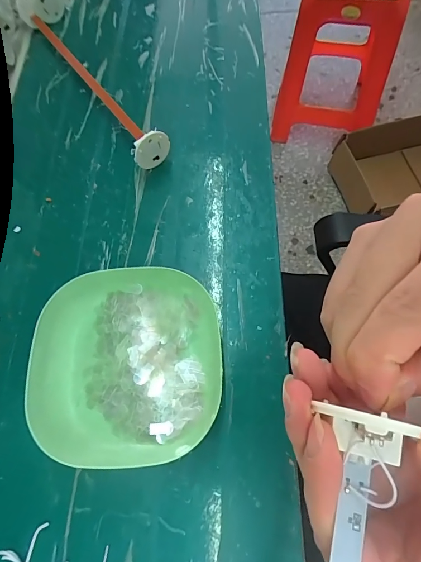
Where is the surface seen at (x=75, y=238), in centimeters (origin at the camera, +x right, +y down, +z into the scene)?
(-12.8, -4.0, 31.4)

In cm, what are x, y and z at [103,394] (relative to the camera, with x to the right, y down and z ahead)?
(-8.4, 8.9, 26.1)

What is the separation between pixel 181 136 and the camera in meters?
0.355

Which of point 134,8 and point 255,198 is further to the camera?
point 134,8

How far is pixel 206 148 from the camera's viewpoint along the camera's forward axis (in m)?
0.348

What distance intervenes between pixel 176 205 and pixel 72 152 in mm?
131

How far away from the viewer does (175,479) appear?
0.241m

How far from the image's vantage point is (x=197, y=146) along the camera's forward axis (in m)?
0.351

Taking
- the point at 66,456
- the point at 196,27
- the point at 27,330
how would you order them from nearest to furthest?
the point at 66,456, the point at 27,330, the point at 196,27

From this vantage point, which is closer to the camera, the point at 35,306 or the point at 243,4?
the point at 35,306

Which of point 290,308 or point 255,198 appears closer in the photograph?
point 255,198

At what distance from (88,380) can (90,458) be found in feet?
0.198

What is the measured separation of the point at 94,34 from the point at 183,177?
245mm

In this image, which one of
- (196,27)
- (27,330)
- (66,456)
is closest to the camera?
(66,456)

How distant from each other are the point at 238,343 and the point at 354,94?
1332 mm

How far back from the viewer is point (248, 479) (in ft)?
0.784

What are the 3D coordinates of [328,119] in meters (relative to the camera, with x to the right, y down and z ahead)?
(0.398, -0.545, 1.123)

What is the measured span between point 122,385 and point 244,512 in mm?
125

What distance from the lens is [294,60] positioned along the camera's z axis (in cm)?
101.6

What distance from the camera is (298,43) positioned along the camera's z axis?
95.8 centimetres

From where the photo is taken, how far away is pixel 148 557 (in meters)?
0.227

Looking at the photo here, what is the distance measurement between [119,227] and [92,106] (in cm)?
15.7

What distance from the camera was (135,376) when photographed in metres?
0.259
